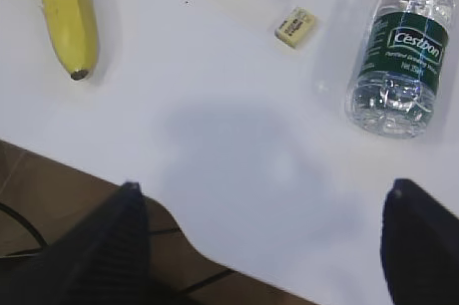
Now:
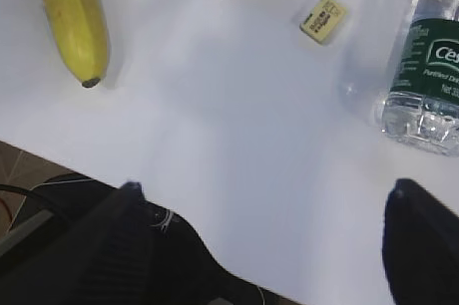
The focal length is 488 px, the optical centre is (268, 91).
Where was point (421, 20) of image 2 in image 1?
[381, 16]
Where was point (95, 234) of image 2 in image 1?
on the gripper
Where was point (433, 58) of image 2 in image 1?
[393, 42]
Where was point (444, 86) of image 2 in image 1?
[403, 63]
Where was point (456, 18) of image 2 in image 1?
[411, 11]
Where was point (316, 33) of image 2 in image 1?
[290, 36]
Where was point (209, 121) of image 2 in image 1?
[189, 114]
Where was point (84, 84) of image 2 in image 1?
[73, 75]
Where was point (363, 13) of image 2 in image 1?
[331, 24]
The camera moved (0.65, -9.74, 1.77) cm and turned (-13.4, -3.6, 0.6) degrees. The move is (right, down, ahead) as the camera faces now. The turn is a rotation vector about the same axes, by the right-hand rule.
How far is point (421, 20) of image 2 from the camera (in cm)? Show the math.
Same point in image 1: (381, 16)
Lens distortion: small
Without the rotation = (381, 16) rotated by (13.4, 3.6, -0.6) degrees = (421, -112)
Shift in y = -112 - 20 = -132 px
Pixels from centre = -112 - 91 = -203 px
Depth = (focal length × move down - pixels from centre × move ahead) / shift = (488 × (-9.74) - (-203) × 1.77) / (-132) = (-4753.12 - (-359.31)) / (-132) = -4393.81 / (-132) = 33.3 cm
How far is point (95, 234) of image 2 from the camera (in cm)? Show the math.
Same point in image 1: it moves with the camera, so can't triangulate
Depth ≈ 9.0 cm
